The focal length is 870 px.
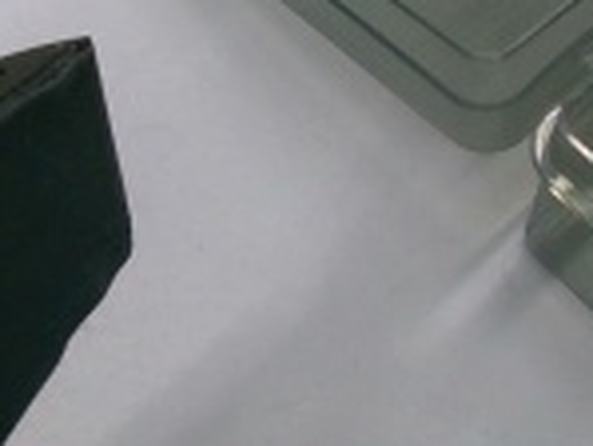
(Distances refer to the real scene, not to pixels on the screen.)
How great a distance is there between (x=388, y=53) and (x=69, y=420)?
7.7 cm

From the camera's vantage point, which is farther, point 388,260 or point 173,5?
point 173,5

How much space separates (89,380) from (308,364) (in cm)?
3.3

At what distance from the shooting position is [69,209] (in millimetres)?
89

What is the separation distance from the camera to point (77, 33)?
0.172 metres

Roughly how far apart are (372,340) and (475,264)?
0.022m

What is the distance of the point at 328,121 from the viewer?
160mm

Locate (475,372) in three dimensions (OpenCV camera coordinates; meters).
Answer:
(0.029, 0.024, 0.139)

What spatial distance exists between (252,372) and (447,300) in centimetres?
3.3

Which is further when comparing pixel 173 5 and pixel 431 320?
pixel 173 5

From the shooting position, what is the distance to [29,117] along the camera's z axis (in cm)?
8.3

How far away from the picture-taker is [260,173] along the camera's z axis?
157 millimetres

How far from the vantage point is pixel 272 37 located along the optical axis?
0.168 meters

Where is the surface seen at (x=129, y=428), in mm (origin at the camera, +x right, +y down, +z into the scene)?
(-24, 31, 141)

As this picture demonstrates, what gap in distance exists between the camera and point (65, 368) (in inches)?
5.73

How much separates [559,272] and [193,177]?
0.065m

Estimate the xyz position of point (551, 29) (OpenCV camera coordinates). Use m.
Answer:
(0.050, -0.038, 0.161)

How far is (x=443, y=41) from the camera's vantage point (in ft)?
0.522

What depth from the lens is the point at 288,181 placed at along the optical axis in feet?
0.510

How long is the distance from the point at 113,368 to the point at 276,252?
0.100ft
